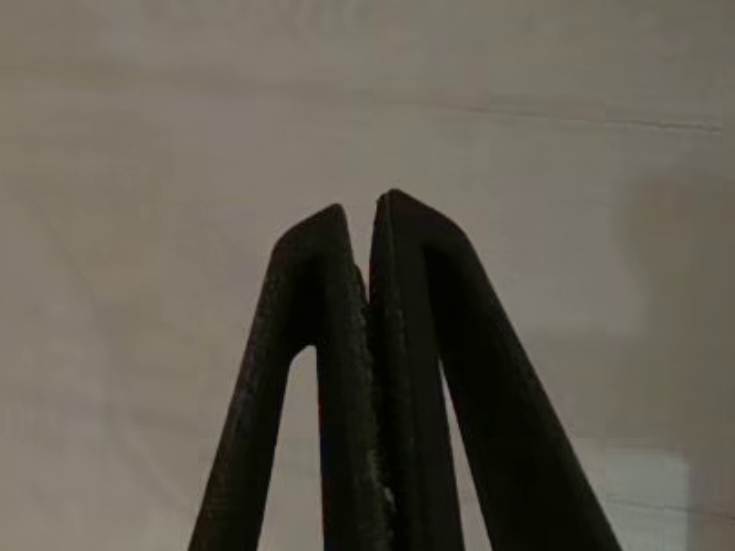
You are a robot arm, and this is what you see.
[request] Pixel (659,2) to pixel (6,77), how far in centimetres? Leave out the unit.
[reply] 35.6
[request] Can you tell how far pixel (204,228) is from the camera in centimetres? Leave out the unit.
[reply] 65.8
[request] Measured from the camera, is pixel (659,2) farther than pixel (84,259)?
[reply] nope
